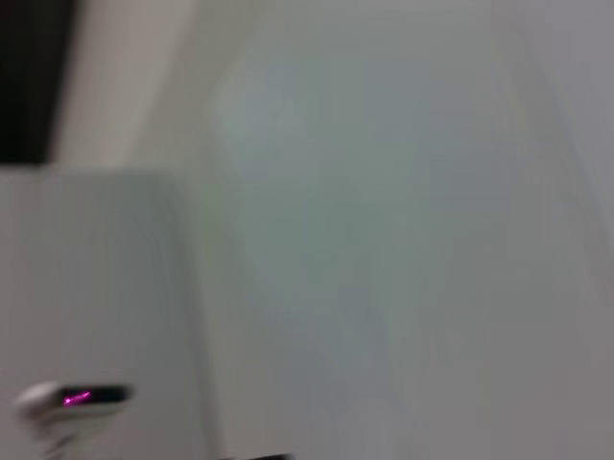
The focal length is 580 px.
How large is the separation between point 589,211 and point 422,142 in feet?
0.557

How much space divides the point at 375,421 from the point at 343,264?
0.164 meters

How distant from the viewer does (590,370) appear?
40.7cm

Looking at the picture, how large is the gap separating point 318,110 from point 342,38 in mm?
83

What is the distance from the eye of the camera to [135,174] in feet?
3.565

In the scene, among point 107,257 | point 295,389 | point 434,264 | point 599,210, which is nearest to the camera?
point 599,210

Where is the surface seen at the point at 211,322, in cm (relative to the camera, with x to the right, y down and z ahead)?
(-16.1, 14.4, 91.7)

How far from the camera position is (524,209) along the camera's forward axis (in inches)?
17.58

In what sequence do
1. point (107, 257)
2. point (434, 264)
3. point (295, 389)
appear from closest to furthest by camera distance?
1. point (434, 264)
2. point (295, 389)
3. point (107, 257)

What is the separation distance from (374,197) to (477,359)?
0.620 feet

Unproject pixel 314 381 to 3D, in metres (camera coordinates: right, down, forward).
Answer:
(0.001, 0.177, 0.683)

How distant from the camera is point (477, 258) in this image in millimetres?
484

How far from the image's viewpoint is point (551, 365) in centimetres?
43.1

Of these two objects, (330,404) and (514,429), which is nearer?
(514,429)

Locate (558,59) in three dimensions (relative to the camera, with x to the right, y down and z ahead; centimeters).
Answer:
(17.5, -12.3, 41.8)

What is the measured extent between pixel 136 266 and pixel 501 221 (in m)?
0.708

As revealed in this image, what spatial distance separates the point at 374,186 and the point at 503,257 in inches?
6.51

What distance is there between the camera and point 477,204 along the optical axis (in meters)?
0.483

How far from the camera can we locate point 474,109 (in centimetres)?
48.2

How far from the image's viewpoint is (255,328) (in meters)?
0.803

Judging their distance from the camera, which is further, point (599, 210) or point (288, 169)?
point (288, 169)

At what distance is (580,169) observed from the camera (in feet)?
1.332

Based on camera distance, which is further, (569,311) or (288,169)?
(288,169)
